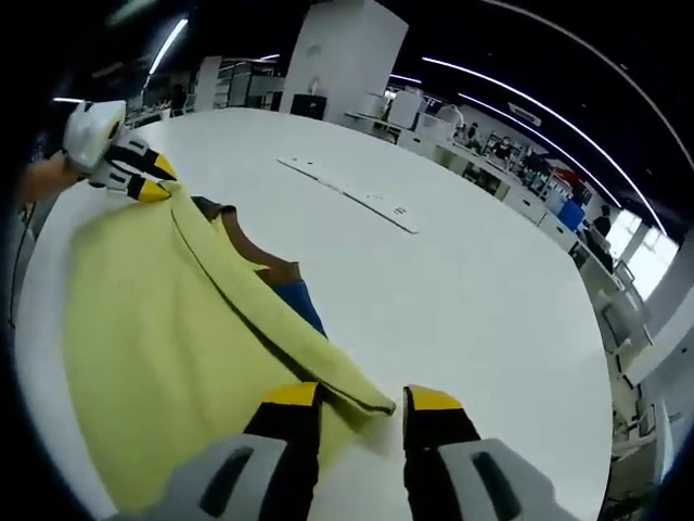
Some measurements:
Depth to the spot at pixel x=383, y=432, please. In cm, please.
11.1 cm
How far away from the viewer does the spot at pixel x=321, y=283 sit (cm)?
18.2 cm
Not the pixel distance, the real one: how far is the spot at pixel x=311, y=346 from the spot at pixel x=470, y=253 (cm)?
26.2 cm
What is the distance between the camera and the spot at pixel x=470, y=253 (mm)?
295 mm
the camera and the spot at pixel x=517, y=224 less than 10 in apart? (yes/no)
no
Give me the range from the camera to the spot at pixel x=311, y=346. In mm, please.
122 mm
